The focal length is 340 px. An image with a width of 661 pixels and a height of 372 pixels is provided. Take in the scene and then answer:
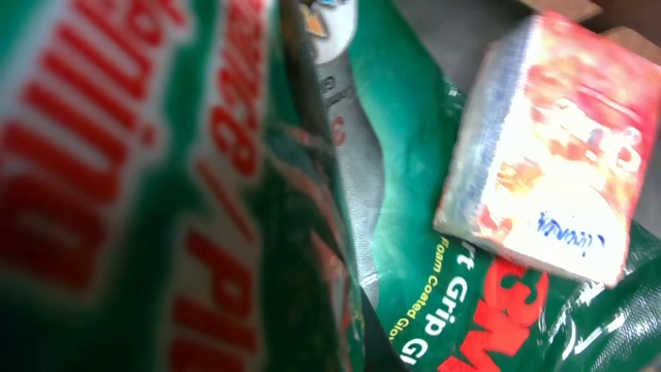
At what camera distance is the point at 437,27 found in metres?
0.12

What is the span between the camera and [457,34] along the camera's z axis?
4.92 inches

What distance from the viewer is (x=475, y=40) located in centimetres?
12.4
